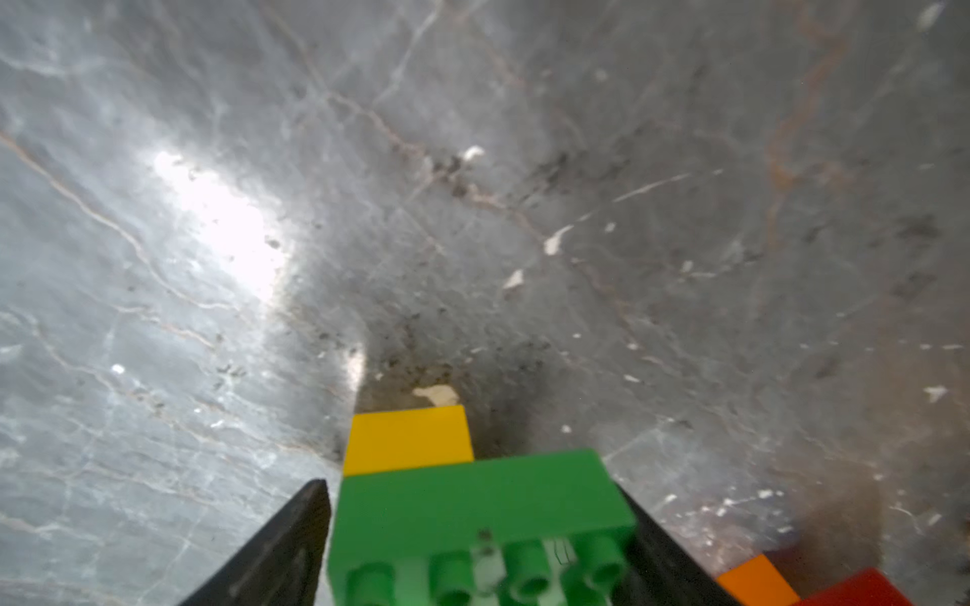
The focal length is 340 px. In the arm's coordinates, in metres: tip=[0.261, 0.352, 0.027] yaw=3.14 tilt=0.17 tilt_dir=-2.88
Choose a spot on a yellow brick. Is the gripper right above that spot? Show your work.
Yellow brick: pixel (410, 441)
Where the gripper would land: (463, 450)
Error right in the picture: about -0.015 m
Error up in the picture: about 0.022 m
Picture right, in the arm's axes = (cos(yaw), sin(yaw)) = (cos(3.14), sin(3.14)) = (-1.000, 0.002)
Picture up, in the arm's axes = (-sin(yaw), cos(yaw)) = (-0.002, -1.000)
Move = error right * picture right + error up * picture up = -0.015 * (-1.000, 0.002) + 0.022 * (-0.002, -1.000) = (0.015, -0.022) m
Goal = tip + move = (0.261, 0.352) + (0.015, -0.022) = (0.276, 0.330) m
Distance to move = sqrt(0.015^2 + (-0.022)^2) = 0.027 m
Lined up (within 0.02 m)? 0.027 >= 0.02, so no
